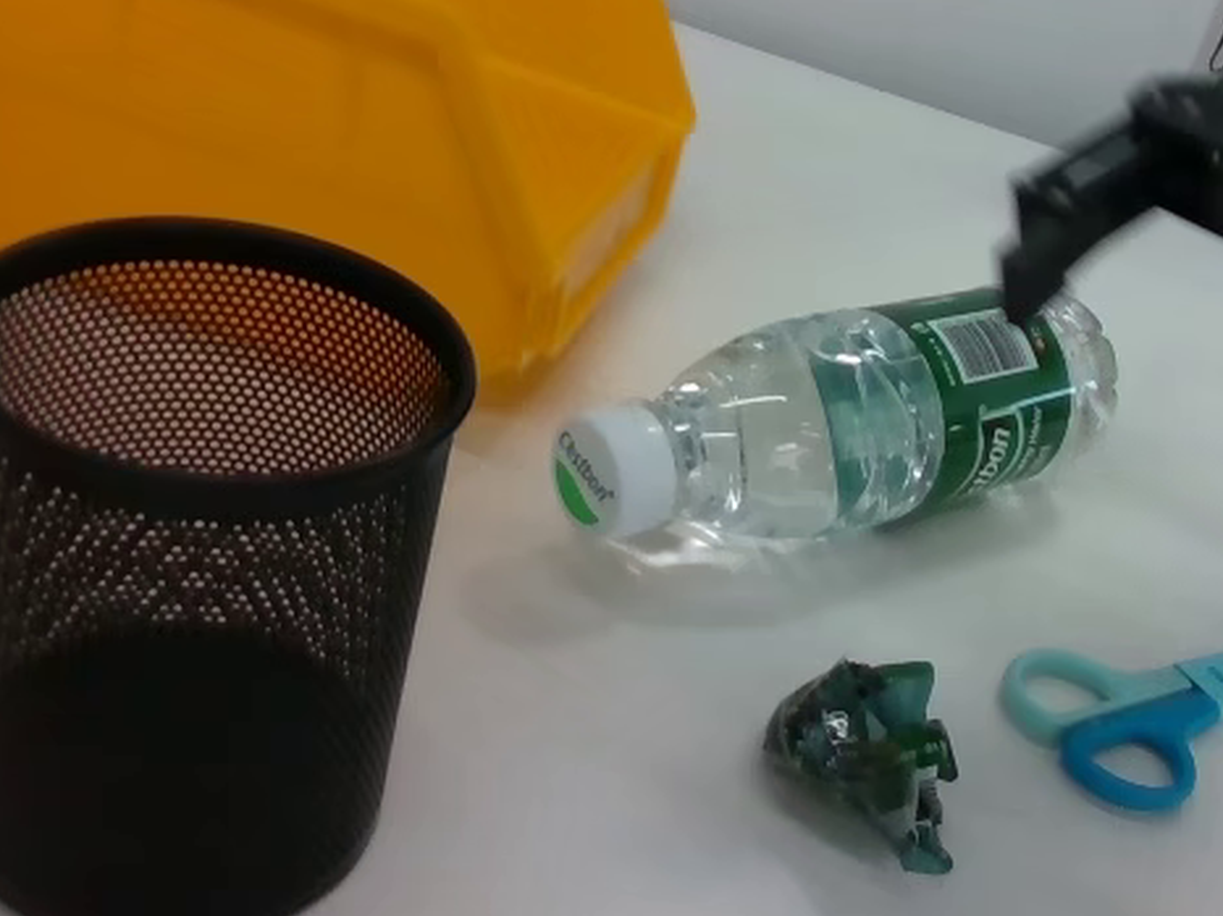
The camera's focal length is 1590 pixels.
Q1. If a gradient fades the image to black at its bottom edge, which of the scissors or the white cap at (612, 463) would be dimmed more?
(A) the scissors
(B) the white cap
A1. A

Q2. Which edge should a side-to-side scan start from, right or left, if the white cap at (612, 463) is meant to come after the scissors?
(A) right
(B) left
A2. A

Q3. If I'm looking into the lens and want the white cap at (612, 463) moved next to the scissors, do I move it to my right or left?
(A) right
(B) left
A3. B

